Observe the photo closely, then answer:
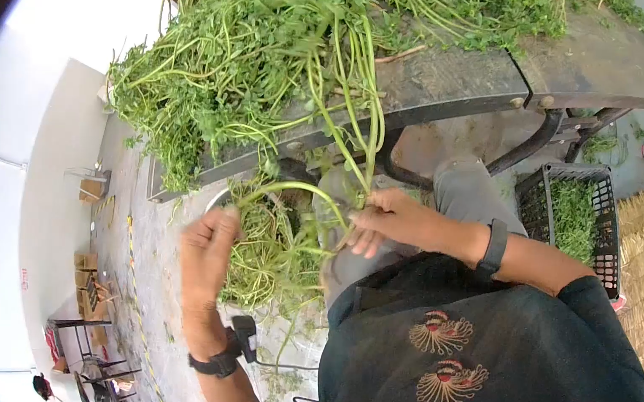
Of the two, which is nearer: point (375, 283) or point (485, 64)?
point (485, 64)

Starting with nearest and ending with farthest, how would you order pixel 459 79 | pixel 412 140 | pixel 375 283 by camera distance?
pixel 459 79 < pixel 375 283 < pixel 412 140

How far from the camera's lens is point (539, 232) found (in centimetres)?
66.4

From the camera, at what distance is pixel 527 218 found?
0.764m

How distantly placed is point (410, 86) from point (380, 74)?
1.82 inches

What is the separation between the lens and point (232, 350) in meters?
0.265

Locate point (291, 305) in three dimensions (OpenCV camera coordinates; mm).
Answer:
(-141, 459, 1080)

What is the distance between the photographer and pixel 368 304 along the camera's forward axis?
0.337 m

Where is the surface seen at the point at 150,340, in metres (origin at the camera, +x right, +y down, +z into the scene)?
(-1.365, 1.029, 1.467)

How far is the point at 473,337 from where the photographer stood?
0.192 meters

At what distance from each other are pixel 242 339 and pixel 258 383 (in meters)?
1.107

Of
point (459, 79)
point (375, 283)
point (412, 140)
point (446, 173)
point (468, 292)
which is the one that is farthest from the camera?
point (412, 140)

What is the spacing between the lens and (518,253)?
226 millimetres

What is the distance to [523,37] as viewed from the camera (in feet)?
0.834

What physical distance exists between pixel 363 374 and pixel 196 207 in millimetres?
1488

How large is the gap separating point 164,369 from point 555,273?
2.255m

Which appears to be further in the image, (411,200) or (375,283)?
(375,283)

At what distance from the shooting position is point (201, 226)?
25.2 cm

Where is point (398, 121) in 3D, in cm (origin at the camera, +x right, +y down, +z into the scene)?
(9.7, -10.4, 31.3)

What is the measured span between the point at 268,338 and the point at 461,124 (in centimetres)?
133.7

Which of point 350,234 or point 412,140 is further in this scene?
point 412,140

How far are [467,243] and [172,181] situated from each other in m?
0.453

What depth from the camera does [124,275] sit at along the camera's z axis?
1.690 metres
